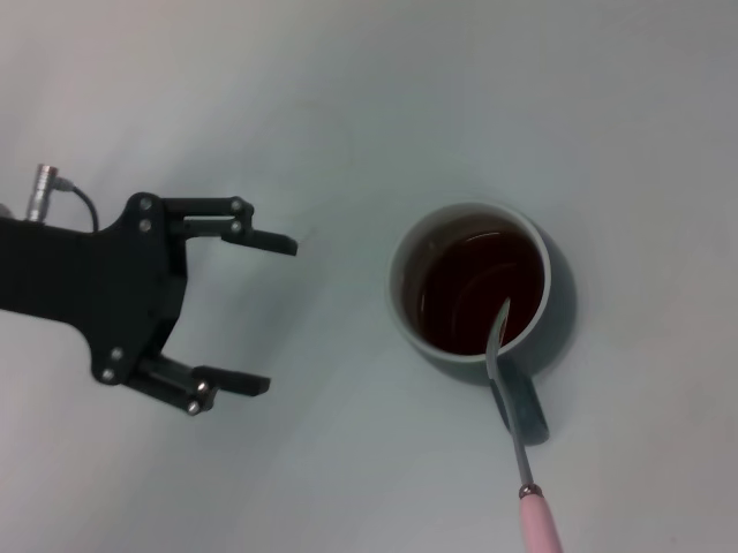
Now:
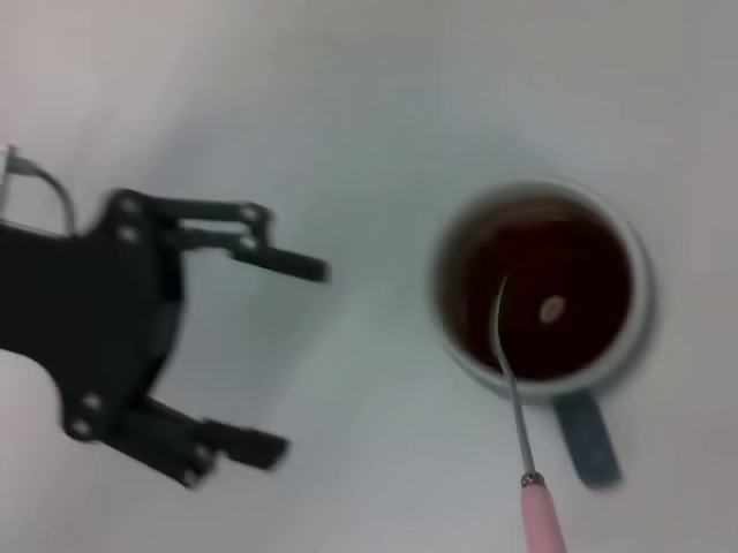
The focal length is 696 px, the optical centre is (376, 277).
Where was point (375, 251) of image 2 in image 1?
[346, 251]
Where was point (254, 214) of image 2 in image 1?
[238, 205]
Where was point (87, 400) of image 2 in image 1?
[112, 354]
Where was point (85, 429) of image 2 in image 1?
[111, 375]
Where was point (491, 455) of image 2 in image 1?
[445, 413]
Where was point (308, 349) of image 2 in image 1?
[292, 336]
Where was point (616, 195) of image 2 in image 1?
[538, 194]
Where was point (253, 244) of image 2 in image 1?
[237, 229]
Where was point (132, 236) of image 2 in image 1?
[146, 227]
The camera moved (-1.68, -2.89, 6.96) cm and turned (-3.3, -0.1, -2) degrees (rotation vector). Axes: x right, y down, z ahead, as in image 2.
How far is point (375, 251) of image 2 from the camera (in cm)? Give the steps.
In image 1: (346, 251)
Lens distortion: small
Without the rotation = (346, 251) rotated by (3.3, 0.1, 2) degrees = (349, 210)
Parallax in y = 210 - 251 = -41 px
Pixels from centre = 210 - 277 = -67 px
Depth = (focal length * move down - pixels from centre * move ahead) / parallax = (696 * (-2.89) - (-67) * 6.96) / (-41) = (-2011.44 - (-466.32)) / (-41) = -1545.12 / (-41) = 37.7 cm
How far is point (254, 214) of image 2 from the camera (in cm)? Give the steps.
In image 1: (238, 205)
Lens distortion: small
Without the rotation = (238, 205) rotated by (3.3, 0.1, 2) degrees = (242, 159)
Parallax in y = 159 - 214 = -55 px
Pixels from centre = 159 - 277 = -118 px
Depth = (focal length * move down - pixels from centre * move ahead) / parallax = (696 * (-2.89) - (-118) * 6.96) / (-55) = (-2011.44 - (-821.28)) / (-55) = -1190.16 / (-55) = 21.6 cm
